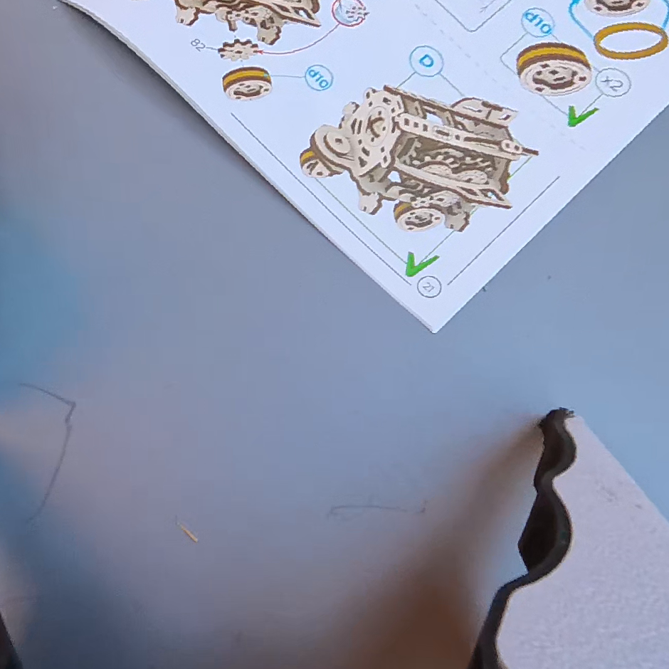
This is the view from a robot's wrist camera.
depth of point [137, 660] It's roughly 11.4 cm from the lens.
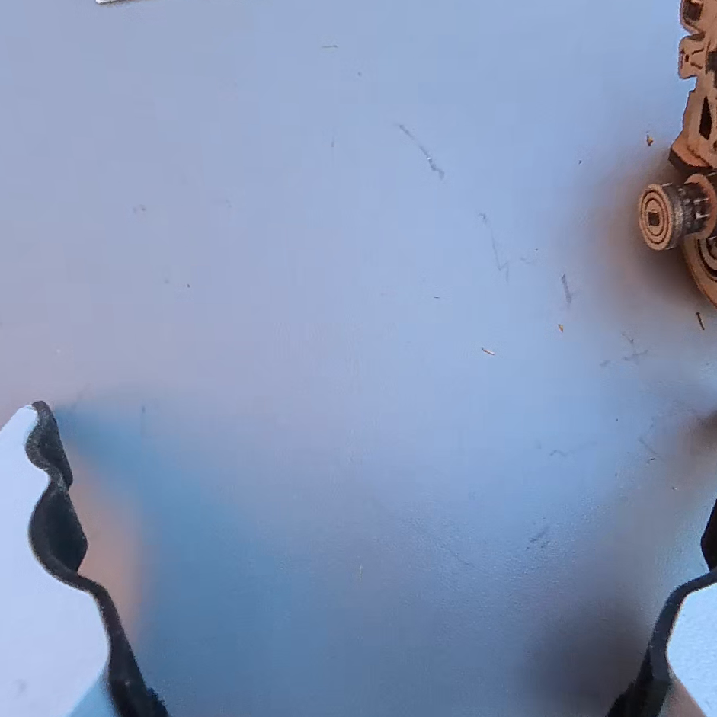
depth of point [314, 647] It's roughly 12.7 cm from the lens.
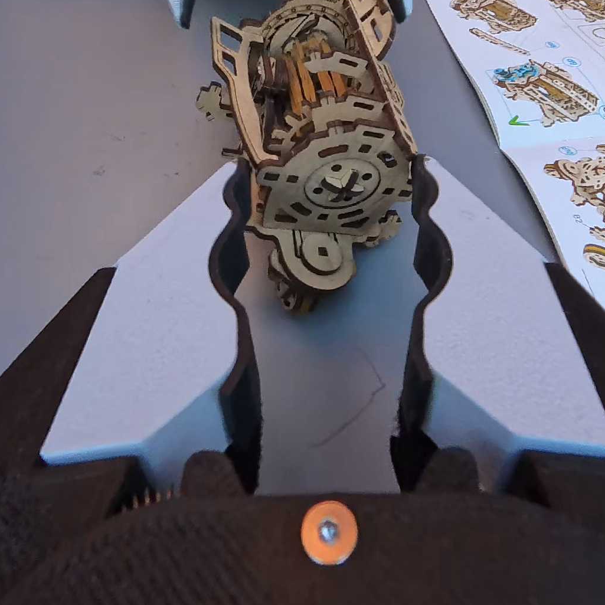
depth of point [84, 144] It's roughly 22.4 cm from the lens.
